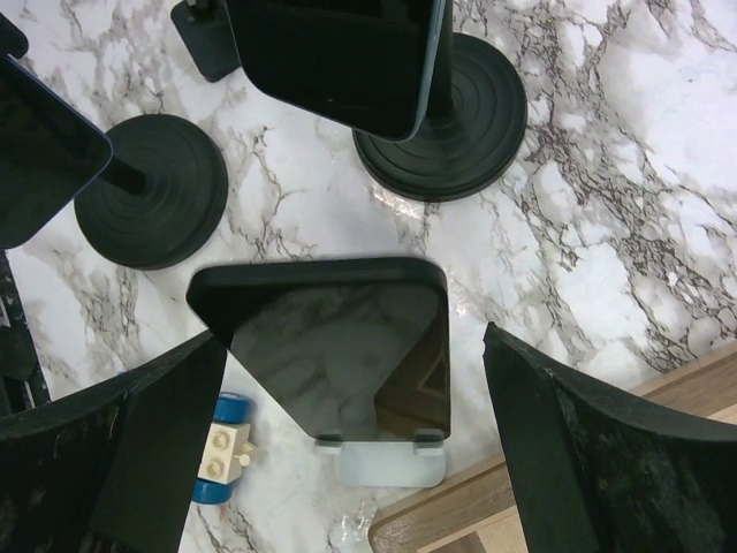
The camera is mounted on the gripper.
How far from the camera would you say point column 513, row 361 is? Approximately 11.7 cm.
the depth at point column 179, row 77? Approximately 33.6 cm.
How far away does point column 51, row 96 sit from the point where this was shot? Approximately 17.6 cm.
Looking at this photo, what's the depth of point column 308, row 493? Approximately 27.5 cm.
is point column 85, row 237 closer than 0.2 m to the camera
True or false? False.
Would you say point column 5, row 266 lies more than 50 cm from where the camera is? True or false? False.
